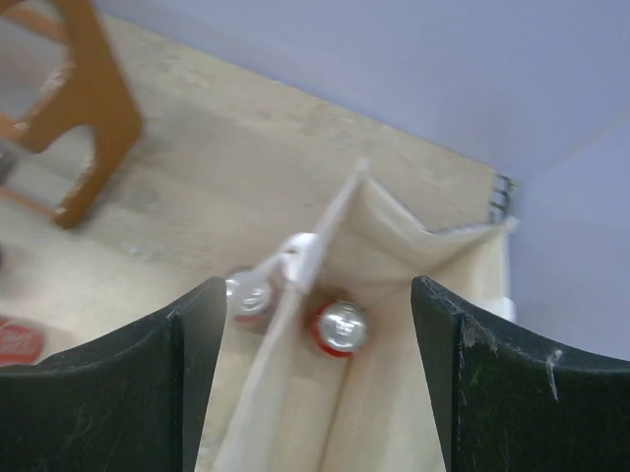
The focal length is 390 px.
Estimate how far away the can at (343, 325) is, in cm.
44.0
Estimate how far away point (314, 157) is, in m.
0.616
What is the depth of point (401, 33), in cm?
50.6
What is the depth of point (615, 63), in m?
0.453
